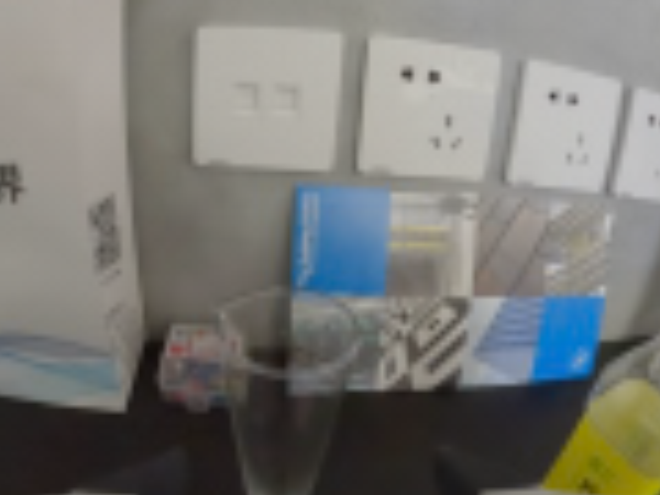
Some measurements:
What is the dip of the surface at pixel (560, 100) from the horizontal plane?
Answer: about 88°
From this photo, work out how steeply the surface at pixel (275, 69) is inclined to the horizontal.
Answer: about 90°
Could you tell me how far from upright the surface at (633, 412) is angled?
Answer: about 16°
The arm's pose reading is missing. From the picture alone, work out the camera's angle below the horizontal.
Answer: about 27°
